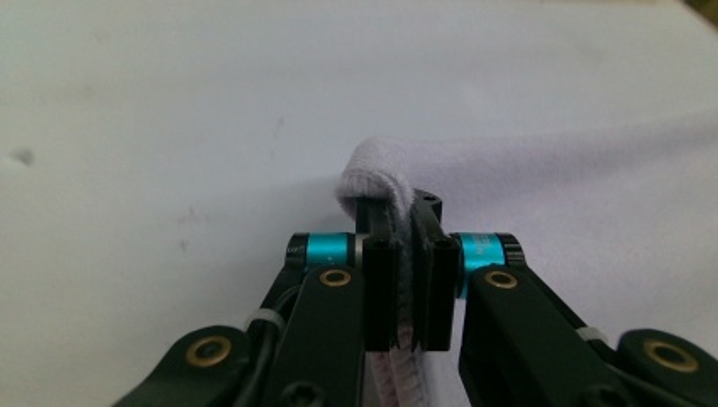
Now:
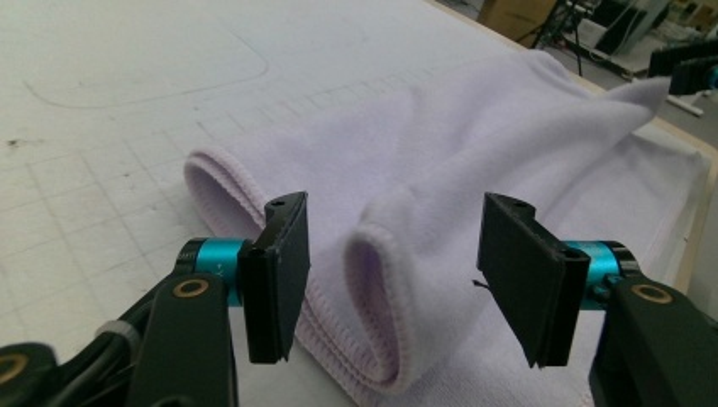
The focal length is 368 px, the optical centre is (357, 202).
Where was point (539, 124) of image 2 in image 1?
out of view
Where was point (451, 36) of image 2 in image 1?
out of view
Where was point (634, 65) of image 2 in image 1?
out of view
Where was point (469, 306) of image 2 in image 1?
out of view
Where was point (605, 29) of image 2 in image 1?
out of view
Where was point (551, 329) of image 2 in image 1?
on the gripper
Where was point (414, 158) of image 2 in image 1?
out of view
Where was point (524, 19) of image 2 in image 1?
out of view
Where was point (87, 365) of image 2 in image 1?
on the gripper
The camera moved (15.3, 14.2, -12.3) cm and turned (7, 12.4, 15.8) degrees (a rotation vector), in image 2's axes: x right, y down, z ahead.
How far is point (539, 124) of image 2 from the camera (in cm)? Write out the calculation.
In image 1: out of view, so can't triangulate
Depth by eye ≈ 22.9 cm
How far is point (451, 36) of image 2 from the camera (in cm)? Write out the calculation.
In image 1: out of view, so can't triangulate
Depth by eye ≈ 43.9 cm
